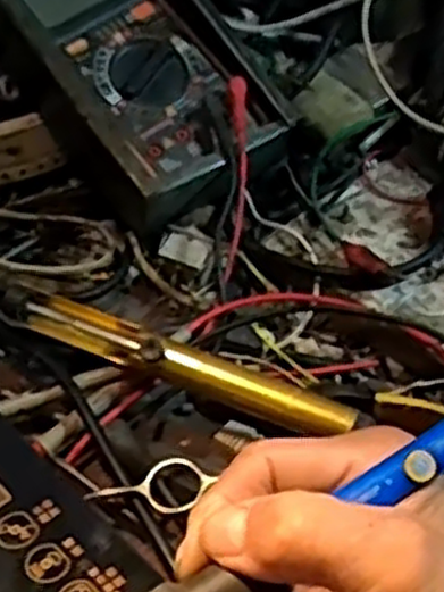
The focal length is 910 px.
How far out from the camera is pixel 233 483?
27.6 centimetres

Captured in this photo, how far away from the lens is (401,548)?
0.788 feet

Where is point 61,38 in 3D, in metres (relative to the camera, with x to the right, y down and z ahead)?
(-0.089, -0.142, 0.523)

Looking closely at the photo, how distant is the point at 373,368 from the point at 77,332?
14.7cm

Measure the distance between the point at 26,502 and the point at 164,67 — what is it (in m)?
0.29

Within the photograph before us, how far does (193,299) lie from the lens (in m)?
0.49

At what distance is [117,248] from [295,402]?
0.562 ft

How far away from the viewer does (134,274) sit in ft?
1.68

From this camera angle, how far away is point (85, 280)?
51.6 centimetres

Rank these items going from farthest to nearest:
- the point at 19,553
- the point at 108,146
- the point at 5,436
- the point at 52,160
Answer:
the point at 52,160 → the point at 108,146 → the point at 5,436 → the point at 19,553

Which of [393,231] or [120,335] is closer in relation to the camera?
[120,335]

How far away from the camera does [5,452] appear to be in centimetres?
36.0

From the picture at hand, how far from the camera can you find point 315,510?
0.790 ft

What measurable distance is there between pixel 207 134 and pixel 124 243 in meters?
0.08

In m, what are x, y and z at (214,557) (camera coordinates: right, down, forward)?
(-0.002, 0.076, 0.257)

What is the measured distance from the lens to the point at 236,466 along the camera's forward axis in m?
0.28

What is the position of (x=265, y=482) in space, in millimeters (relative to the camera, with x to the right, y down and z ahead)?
(13, 58, 277)

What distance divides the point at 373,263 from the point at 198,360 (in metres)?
0.11

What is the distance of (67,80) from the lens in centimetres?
49.8

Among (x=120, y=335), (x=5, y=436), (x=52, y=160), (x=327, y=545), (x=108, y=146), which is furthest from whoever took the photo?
(x=52, y=160)

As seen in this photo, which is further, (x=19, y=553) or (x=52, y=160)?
(x=52, y=160)

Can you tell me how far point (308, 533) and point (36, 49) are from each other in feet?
1.15

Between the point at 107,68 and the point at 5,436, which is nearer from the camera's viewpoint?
the point at 5,436
